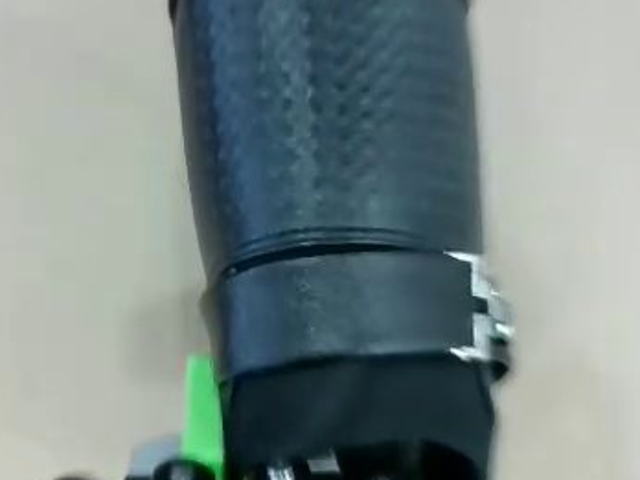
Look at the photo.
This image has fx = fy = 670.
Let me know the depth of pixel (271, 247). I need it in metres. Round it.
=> About 0.14 metres.
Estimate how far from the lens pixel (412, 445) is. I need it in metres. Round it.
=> Somewhere near 0.13 metres.
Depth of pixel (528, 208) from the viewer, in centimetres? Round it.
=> Somewhere near 27 centimetres.
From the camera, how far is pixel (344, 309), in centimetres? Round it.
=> It's about 13 centimetres away.
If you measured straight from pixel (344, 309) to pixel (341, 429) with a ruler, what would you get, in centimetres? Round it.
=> The distance is about 2 centimetres.
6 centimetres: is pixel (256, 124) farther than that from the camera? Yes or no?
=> yes
